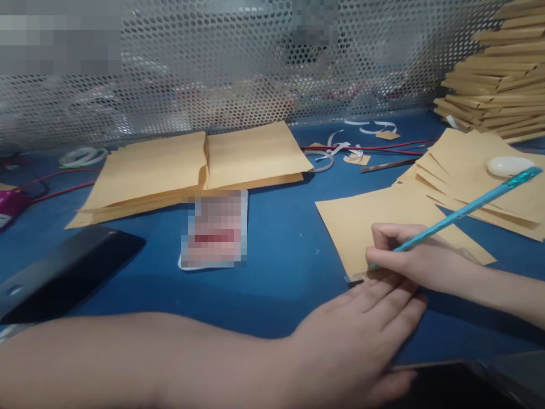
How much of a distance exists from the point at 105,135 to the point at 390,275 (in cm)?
78.5

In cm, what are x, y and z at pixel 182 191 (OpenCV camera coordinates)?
(-13.8, -2.8, 32.4)

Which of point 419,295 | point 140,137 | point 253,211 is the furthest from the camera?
point 140,137

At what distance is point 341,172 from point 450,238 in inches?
8.56

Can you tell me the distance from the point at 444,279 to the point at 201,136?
0.576m

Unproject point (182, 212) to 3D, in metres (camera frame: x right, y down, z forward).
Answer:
(-0.131, 0.016, 0.307)

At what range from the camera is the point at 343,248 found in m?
0.229

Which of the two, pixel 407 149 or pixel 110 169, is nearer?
pixel 407 149

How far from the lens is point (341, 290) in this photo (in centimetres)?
20.1

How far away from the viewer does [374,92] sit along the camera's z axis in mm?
460

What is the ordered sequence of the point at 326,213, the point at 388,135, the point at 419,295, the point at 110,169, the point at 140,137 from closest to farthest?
1. the point at 419,295
2. the point at 326,213
3. the point at 388,135
4. the point at 110,169
5. the point at 140,137

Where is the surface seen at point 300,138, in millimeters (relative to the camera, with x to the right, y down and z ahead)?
(71, -223, 454)

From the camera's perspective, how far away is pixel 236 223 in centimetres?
28.8

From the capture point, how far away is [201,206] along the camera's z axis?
0.301 meters

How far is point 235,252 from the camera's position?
252mm

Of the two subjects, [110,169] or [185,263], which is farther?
[110,169]

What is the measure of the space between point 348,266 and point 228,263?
153 mm

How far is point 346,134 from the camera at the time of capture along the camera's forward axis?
422 millimetres

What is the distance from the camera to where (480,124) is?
0.293 m

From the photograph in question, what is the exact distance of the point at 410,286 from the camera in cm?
17.6

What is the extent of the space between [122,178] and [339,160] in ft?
1.388

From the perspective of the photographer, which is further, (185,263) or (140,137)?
(140,137)

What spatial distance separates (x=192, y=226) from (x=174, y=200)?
0.059 meters
